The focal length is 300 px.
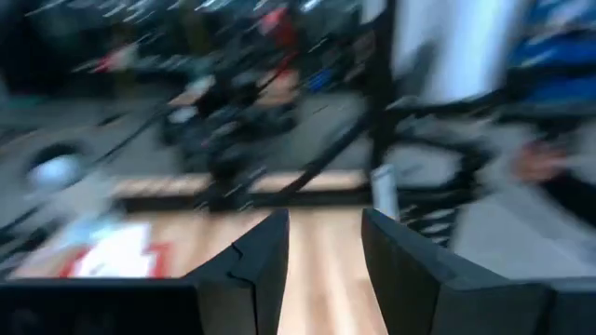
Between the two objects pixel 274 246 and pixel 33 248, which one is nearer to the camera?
pixel 274 246

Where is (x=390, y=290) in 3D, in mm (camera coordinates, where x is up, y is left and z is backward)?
(-32, -24, -81)

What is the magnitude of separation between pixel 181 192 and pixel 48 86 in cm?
381.9

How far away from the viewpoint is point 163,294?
0.035 metres

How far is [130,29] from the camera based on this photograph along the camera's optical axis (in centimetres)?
326.5

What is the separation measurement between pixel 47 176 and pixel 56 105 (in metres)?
3.895

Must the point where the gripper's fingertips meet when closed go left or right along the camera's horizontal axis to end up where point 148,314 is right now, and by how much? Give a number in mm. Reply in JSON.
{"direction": "left", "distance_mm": 28}

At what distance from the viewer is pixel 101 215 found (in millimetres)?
667

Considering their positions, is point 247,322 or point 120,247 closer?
point 247,322

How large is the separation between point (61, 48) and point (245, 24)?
210.4cm

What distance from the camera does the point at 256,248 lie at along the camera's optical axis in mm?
73

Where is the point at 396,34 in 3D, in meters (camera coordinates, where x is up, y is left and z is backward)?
(0.249, -0.175, -0.549)

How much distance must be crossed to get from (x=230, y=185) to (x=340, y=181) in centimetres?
28.5

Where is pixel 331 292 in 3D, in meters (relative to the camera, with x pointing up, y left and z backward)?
(-0.205, -0.052, -0.506)

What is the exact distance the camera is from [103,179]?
1.929 feet

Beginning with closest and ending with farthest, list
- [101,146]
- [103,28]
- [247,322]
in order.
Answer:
1. [247,322]
2. [101,146]
3. [103,28]

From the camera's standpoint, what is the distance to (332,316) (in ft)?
1.519

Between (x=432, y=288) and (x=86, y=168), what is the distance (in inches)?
26.73

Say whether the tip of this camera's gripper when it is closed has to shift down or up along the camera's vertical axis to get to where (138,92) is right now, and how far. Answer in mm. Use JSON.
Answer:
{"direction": "up", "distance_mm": 942}

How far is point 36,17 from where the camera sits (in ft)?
10.343

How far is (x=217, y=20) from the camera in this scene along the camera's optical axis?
3.011 meters

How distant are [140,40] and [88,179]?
339.8 cm

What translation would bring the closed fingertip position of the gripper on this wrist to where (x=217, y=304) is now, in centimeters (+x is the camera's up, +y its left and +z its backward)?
(0.1, 2.1, 7.0)

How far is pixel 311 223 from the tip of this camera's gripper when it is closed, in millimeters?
579

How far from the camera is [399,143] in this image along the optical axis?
66.2 centimetres

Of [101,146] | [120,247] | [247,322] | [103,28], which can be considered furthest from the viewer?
[103,28]

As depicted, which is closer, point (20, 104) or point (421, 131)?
point (421, 131)
